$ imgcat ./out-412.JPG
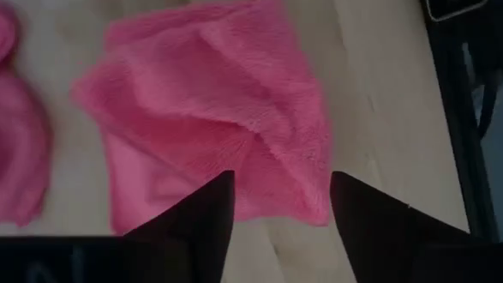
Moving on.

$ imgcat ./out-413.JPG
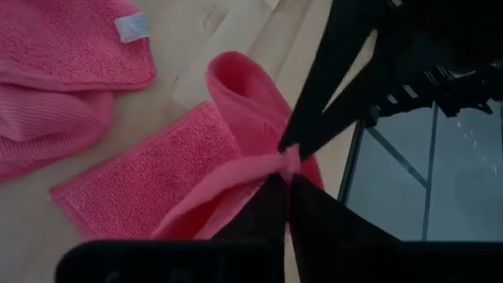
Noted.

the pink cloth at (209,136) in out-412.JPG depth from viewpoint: 17cm.
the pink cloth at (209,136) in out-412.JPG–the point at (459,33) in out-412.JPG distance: 17cm.
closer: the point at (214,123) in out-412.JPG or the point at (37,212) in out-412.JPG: The point at (214,123) in out-412.JPG.
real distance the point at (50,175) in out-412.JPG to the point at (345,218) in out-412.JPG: 21cm.
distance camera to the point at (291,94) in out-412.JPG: 18cm.
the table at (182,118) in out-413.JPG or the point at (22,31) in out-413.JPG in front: The point at (22,31) in out-413.JPG.
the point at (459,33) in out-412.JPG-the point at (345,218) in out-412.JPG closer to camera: The point at (345,218) in out-412.JPG.
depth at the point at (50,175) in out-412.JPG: 20cm.
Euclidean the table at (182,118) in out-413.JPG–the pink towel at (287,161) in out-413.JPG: 18cm.
